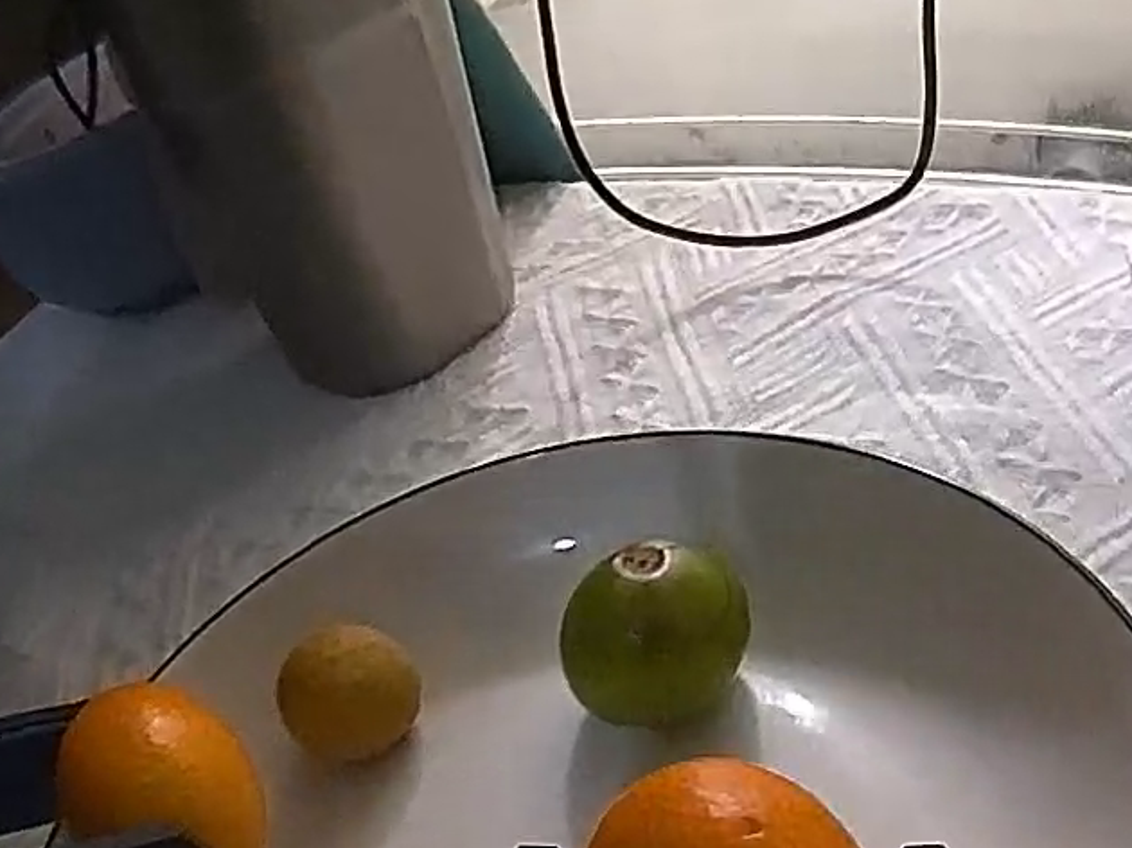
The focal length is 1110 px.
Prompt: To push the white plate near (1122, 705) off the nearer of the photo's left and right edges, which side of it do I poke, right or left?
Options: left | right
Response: left

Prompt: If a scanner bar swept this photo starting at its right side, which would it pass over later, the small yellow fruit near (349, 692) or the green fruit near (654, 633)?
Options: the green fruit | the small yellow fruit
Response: the small yellow fruit

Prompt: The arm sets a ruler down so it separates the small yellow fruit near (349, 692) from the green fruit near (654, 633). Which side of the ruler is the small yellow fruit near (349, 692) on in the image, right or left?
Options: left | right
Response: left

